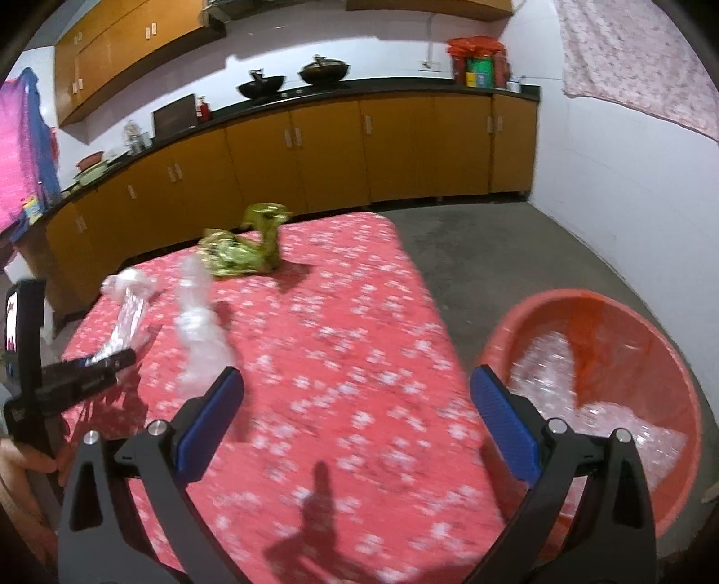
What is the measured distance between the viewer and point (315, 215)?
1.64 meters

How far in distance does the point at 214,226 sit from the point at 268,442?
5.624 feet

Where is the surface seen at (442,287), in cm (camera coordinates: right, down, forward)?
(33.0, -2.5, 105.0)

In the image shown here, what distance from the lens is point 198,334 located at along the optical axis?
20.3 centimetres

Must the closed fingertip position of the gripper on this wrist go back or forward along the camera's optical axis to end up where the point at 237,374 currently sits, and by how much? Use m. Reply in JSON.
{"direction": "back", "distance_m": 0.027}

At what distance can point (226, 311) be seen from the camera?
0.28 meters

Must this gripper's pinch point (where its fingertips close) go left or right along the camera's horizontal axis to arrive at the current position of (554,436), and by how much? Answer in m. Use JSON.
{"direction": "right", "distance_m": 0.055}

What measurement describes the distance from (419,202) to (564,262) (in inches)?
37.91

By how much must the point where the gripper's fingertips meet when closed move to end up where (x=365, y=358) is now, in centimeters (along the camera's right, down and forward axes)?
(0.5, 1.4, 8.7)

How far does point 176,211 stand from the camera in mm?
1443

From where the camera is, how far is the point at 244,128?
1219mm

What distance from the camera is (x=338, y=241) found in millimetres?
368

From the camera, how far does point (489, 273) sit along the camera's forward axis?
1.08 m

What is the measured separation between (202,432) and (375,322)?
0.620 feet

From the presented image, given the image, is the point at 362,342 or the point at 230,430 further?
the point at 362,342

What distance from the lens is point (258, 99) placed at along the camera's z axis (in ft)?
4.29

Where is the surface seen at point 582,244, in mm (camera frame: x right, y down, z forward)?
(1292, -287, 1184)

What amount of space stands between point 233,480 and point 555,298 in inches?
12.80

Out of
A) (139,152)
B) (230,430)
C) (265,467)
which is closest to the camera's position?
(265,467)

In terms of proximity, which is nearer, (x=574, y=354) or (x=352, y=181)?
(x=574, y=354)

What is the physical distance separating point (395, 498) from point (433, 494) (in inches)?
0.89

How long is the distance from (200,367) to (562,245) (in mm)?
1623

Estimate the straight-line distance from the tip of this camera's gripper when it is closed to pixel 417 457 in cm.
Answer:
7.7

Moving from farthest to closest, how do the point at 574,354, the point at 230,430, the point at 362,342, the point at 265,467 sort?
the point at 574,354 > the point at 362,342 > the point at 230,430 > the point at 265,467

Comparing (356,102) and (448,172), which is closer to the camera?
(356,102)

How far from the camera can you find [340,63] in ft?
3.94

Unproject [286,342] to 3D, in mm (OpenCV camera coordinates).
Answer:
(-64, 43, 238)
